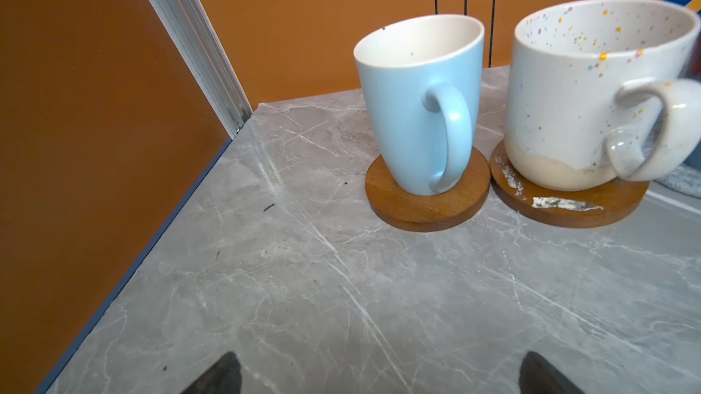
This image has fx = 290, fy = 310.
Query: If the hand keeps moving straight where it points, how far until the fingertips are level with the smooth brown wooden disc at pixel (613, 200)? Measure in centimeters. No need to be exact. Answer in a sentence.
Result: Moving straight along its axis, the tool tip reaches the level of the smooth brown wooden disc at pixel (613, 200) after 12 centimeters.
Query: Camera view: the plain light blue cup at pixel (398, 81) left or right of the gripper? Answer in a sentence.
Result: With respect to the fingers, the plain light blue cup at pixel (398, 81) is located on the right.
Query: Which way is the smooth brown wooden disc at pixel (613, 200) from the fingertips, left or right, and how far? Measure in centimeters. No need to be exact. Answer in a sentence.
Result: The arm's lateral step to align the jaws with the smooth brown wooden disc at pixel (613, 200) is 16 centimeters to the right.
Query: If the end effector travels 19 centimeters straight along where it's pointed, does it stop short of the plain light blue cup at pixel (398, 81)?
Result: No.
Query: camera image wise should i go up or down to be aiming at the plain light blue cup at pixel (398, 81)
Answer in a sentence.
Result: For the jaws to point directly at the plain light blue cup at pixel (398, 81), the camera frame direction is up.
